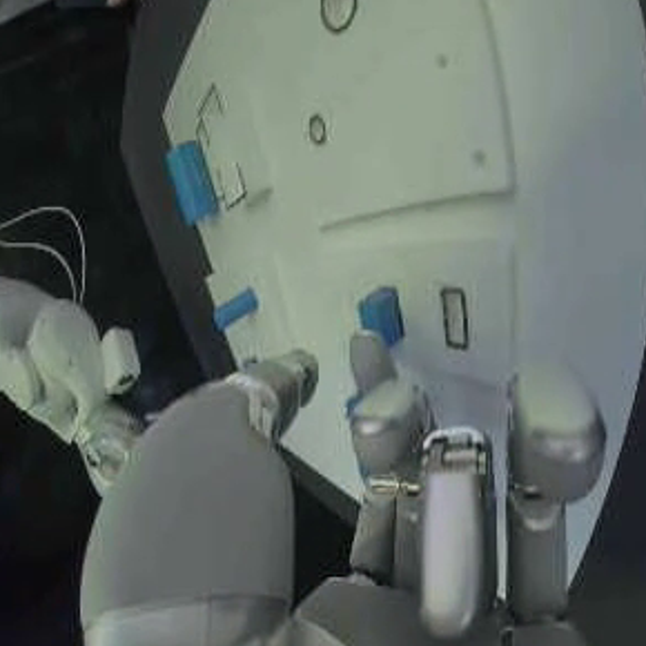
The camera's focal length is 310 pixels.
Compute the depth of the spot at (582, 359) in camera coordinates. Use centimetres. It's roughly 9.1 cm from the lens.
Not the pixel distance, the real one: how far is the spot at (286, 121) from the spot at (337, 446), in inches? Somewhere around 8.8 in.
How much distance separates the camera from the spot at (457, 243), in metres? I'd say 0.120 m.
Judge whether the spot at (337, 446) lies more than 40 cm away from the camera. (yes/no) no
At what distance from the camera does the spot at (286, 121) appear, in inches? 6.6 in.
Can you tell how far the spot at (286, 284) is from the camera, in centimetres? Its depth is about 23.4 cm.
